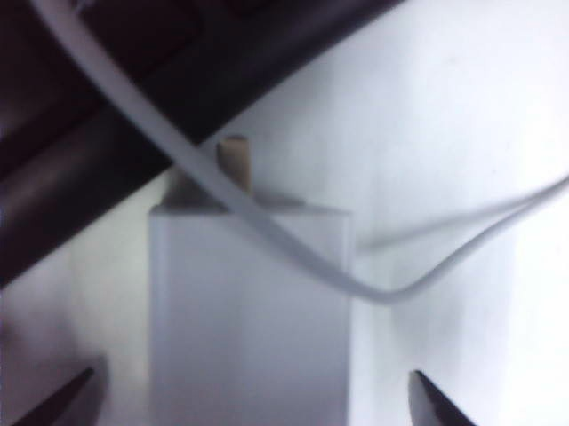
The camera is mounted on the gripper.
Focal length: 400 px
farther object (the point at column 352, row 337 | the point at column 52, row 18):
the point at column 352, row 337
depth at the point at column 44, row 23:
7cm
true distance the point at column 52, row 18 to the point at column 203, row 273:
5cm
camera depth of the point at column 63, row 319:
10cm
the point at column 352, row 337 → the point at column 63, row 319 length:
8cm
measured depth of the point at column 203, row 273:
8cm
